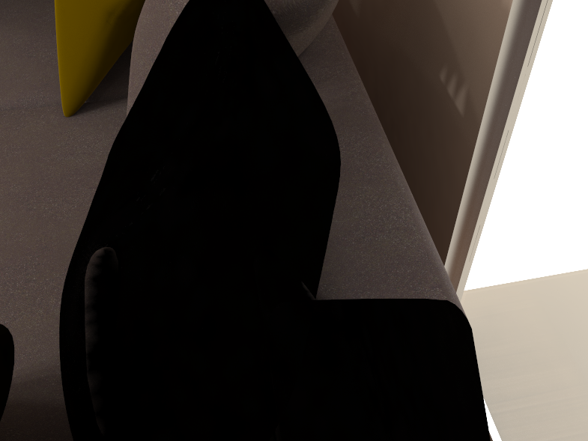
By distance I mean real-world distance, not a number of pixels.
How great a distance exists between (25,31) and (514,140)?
46.5 inches

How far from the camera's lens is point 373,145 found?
1.07m

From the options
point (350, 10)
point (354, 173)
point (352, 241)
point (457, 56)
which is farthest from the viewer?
point (350, 10)

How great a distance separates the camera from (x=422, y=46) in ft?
4.74

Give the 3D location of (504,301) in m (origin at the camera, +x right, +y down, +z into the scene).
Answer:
(0.42, 0.16, 1.33)

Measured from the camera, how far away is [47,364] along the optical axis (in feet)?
3.38

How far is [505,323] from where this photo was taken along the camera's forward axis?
4.41ft

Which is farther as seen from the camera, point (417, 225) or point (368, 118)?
point (368, 118)

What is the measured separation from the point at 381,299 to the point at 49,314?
2.08 ft

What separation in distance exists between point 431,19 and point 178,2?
0.56m

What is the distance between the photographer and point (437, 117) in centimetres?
143

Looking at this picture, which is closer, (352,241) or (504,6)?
(352,241)

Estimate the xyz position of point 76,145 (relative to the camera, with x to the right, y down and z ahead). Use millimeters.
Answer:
(-452, -155, 1374)

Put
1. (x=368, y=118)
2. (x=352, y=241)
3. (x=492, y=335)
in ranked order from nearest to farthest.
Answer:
1. (x=352, y=241)
2. (x=368, y=118)
3. (x=492, y=335)

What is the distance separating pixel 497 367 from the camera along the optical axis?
4.67 feet

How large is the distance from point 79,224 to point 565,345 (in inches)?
34.6

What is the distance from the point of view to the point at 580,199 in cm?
100

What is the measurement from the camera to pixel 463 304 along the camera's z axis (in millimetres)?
1567

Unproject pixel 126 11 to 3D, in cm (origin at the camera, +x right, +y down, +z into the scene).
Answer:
(-34, -42, 132)

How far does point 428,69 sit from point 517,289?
51cm

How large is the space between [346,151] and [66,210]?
550 mm

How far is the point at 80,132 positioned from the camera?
1.40 metres

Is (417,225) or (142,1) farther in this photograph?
(142,1)
